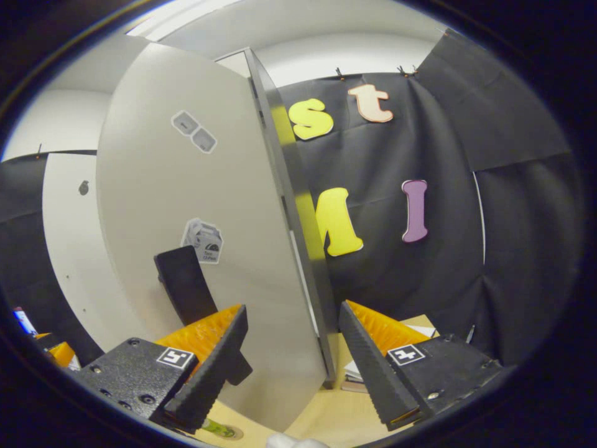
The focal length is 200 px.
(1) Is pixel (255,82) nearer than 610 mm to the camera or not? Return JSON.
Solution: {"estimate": true}
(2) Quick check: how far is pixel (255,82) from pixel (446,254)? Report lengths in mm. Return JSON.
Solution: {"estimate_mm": 1022}
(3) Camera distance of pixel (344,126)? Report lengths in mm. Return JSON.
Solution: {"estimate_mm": 810}
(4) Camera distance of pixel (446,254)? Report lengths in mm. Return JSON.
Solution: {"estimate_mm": 741}
